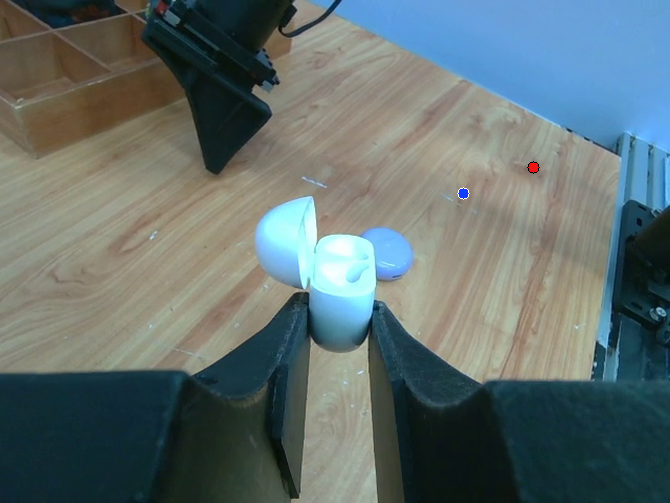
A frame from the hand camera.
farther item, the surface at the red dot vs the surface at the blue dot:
The surface at the red dot.
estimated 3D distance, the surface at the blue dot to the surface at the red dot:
0.137 m.
